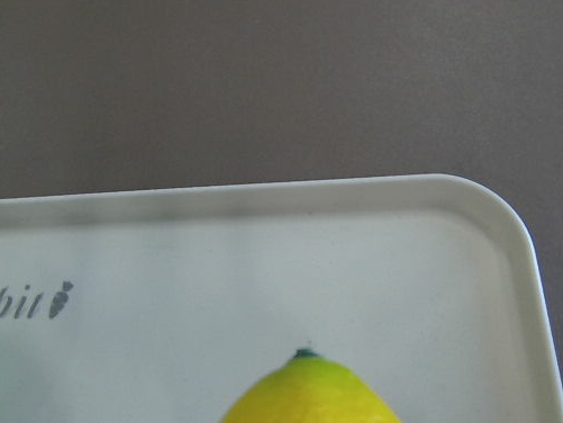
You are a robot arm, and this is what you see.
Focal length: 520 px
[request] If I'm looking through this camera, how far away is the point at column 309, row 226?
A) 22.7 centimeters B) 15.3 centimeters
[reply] A
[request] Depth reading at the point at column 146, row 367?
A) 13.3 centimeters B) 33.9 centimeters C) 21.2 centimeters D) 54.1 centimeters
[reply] C
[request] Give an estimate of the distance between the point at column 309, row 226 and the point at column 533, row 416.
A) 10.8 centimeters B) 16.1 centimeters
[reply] A
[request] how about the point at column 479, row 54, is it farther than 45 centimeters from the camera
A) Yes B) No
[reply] B
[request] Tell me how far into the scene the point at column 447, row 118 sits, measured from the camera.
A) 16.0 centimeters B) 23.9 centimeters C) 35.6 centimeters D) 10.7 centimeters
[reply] B
